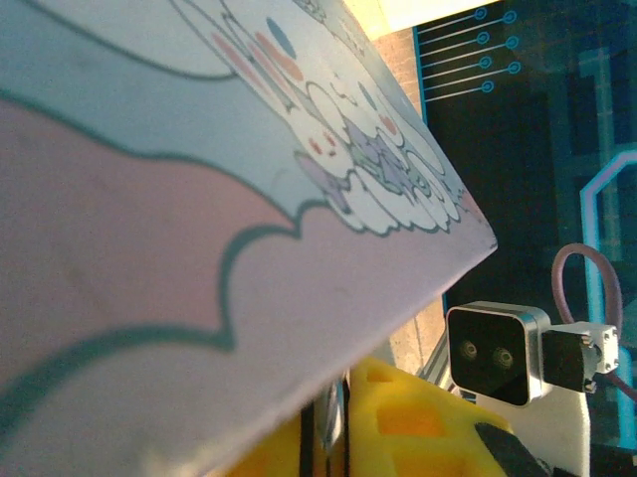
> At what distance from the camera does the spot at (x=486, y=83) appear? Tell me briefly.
I'd estimate 0.597 m.
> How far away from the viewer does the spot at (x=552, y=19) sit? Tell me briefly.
That's 0.545 m.
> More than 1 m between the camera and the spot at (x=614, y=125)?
nope
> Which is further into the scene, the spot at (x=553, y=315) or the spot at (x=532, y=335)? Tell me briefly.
I think the spot at (x=553, y=315).
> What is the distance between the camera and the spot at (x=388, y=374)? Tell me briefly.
It's roughly 0.080 m from the lens.
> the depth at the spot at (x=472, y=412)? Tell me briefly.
It's 0.065 m away.
